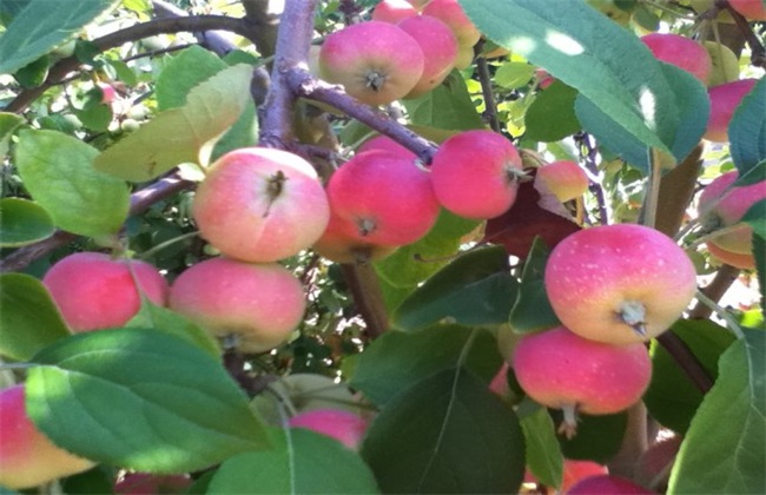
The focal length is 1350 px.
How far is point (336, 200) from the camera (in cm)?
45.6
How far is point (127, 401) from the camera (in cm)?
36.1
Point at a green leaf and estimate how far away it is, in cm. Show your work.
Position in the image: (142, 401)
Edge pixels: (28, 377), (264, 429)
Apparent size = √((264 − 28)² + (429 − 377)²) = 242 px
Physical size ≈ 6.4 cm
Distance from the camera = focal length × physical size / apparent size = 1350 × 6.4 / 242 = 35.7 cm
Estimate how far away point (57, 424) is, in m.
0.36
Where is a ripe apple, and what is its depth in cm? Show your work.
Position in the image: (619, 283)
Edge pixels: (545, 282), (695, 283)
Apparent size = √((695 − 545)² + (283 − 282)²) = 150 px
Physical size ≈ 4.3 cm
Distance from the camera = focal length × physical size / apparent size = 1350 × 4.3 / 150 = 38.7 cm
